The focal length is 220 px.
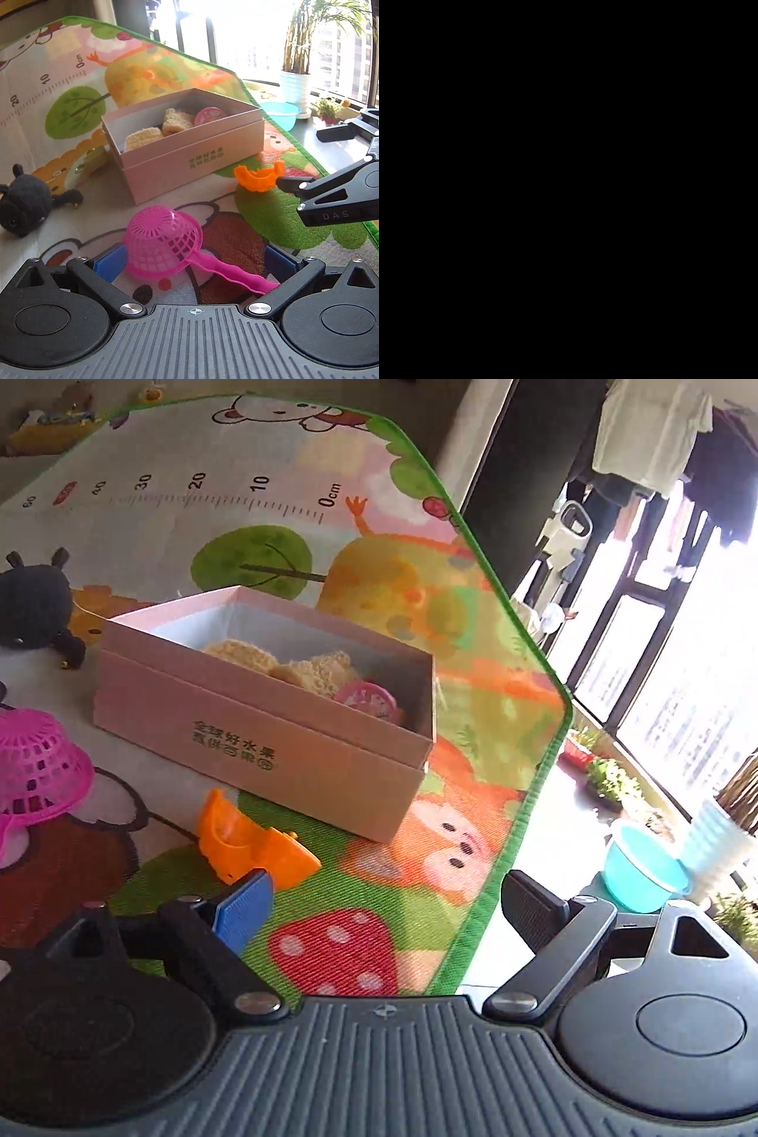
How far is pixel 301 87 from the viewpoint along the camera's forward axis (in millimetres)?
1459

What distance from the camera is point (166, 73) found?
1.701 feet

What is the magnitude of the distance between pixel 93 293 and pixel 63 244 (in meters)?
0.19

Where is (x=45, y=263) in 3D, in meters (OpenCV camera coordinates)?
(-0.165, 0.082, 0.199)

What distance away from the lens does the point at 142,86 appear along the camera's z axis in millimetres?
501

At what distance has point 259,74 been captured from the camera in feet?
7.32

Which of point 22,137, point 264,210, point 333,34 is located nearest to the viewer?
point 264,210

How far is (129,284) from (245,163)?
0.695 feet

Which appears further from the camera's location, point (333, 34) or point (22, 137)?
point (333, 34)

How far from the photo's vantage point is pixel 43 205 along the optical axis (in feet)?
0.78

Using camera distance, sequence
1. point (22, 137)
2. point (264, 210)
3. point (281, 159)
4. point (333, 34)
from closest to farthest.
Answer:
point (264, 210), point (281, 159), point (22, 137), point (333, 34)

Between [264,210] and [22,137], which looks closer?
[264,210]

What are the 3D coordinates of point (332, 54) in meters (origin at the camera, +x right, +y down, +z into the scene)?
(1.244, -1.193, 1.330)

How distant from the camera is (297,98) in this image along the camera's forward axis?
60.08 inches

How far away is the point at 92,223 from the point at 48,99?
1.303ft

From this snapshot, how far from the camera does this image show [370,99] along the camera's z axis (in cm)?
123.9

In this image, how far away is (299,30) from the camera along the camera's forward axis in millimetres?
1200

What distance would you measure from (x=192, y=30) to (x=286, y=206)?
10.080 ft

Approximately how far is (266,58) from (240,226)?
8.250 feet

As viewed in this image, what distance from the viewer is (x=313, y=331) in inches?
1.74

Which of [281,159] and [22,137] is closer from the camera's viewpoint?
[281,159]

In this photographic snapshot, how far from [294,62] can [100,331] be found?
1.93 m

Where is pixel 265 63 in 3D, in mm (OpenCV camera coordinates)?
(856, -1441, 2088)
